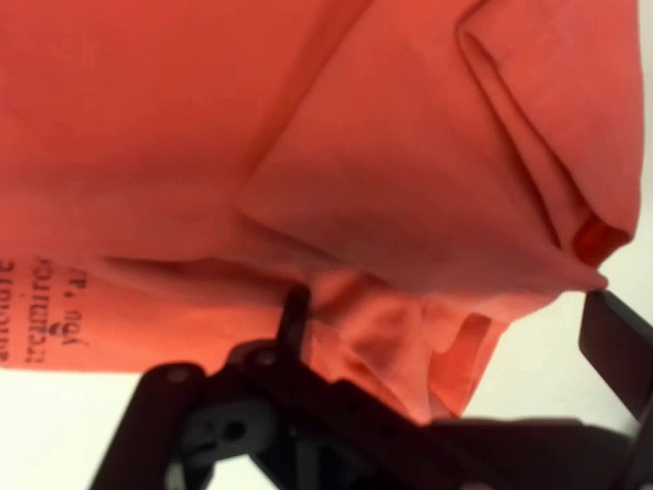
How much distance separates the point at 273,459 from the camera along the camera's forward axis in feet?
0.372

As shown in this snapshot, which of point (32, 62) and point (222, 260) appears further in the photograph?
point (222, 260)

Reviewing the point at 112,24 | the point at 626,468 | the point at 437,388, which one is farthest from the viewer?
the point at 437,388

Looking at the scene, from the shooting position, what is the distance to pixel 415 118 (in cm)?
13.1

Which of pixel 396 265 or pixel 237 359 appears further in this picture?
pixel 396 265

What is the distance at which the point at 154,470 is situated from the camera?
0.084 metres

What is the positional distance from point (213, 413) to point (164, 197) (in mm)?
56

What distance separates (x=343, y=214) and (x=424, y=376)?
0.066m

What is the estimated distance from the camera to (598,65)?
129 millimetres

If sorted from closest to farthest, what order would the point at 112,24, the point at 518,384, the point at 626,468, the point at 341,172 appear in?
1. the point at 626,468
2. the point at 112,24
3. the point at 341,172
4. the point at 518,384

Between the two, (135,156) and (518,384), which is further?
(518,384)

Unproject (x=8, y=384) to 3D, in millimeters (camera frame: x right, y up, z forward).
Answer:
(-99, -43, 160)

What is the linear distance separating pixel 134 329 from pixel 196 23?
8.5 cm

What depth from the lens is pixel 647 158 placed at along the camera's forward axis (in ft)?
0.560

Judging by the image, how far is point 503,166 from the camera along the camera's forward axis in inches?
5.44

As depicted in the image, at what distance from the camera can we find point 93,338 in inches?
5.68

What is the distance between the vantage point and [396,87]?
127mm

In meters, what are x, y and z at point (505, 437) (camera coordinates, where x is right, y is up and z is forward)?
(0.033, -0.036, 0.091)

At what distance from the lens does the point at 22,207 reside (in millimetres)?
123

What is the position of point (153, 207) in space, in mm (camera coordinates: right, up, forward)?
(-45, 10, 131)

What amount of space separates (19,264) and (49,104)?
0.044m

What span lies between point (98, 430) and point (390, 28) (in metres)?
0.162

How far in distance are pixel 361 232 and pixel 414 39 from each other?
0.052 metres
